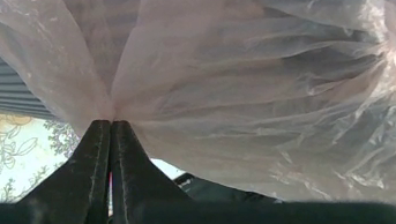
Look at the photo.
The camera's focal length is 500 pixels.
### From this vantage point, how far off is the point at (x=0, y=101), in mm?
249mm

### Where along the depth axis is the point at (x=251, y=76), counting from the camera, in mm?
125mm

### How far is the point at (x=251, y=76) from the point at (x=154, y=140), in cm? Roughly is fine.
3cm

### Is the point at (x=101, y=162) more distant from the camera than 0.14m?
No

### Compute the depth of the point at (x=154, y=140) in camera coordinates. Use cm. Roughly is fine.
14cm

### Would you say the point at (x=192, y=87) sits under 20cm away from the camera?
Yes

